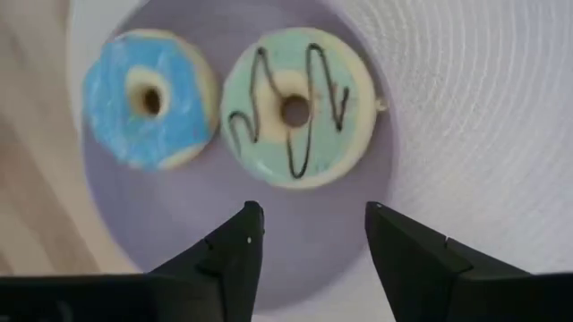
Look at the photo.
(1) Looking at the image, how far left or right of the fingertips is the donut at (149, 81)? [inches] Format: JSON Positive means right.
Solution: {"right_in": -3}
(2) What depth does the camera see the donut at (149, 81) at? [inches] Format: JSON
Solution: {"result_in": 6}
